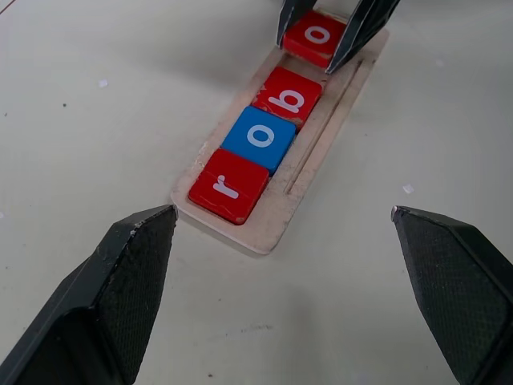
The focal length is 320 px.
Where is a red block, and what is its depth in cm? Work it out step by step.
Location: (228, 188)
Endpoints: (202, 171), (257, 200)
Apparent size = √((257 - 202)² + (200 - 171)²) = 62 px
Real size ≈ 3.1 cm
Depth = focal length × real size / apparent size = 320 × 3.1 / 62 = 16.0 cm
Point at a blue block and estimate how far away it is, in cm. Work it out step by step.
Location: (260, 136)
Endpoints: (235, 123), (286, 151)
Apparent size = √((286 - 235)² + (151 - 123)²) = 58 px
Real size ≈ 3.1 cm
Depth = focal length × real size / apparent size = 320 × 3.1 / 58 = 17.1 cm
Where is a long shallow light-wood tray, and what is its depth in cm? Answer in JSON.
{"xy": [260, 233], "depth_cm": 15.2}
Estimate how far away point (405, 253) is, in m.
0.093
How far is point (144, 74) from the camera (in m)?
0.191
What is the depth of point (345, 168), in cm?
16.6
